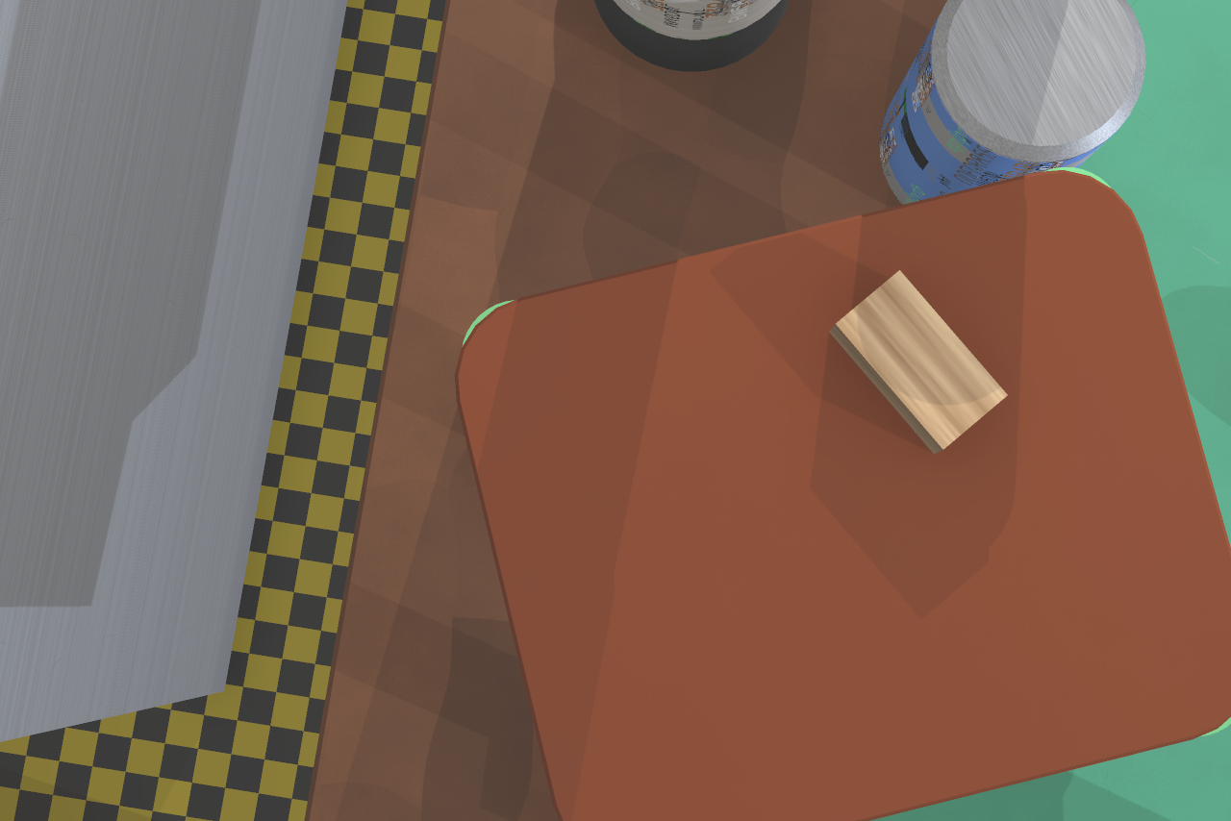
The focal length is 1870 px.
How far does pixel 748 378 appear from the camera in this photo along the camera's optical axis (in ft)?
1.56

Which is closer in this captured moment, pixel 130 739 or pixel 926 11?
pixel 926 11

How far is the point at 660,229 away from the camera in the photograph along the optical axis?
69.1cm

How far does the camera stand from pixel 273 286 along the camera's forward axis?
1408 millimetres

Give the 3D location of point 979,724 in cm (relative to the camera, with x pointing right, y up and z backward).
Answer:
(9.1, -7.8, -46.7)

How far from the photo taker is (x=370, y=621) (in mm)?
676

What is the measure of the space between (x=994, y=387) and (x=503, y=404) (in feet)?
0.40

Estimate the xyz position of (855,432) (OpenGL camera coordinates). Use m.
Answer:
(0.061, -0.005, -0.475)

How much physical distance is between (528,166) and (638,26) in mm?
69

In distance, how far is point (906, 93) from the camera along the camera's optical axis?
2.051 feet

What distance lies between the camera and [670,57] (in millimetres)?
681

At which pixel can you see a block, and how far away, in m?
(917,362), 0.463 m

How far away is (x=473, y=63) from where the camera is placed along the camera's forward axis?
697mm

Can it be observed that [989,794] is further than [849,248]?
Yes

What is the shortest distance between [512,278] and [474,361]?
0.22 metres

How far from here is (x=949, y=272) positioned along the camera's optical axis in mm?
479

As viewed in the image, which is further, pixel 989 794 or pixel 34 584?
pixel 34 584

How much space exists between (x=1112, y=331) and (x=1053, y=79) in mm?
124
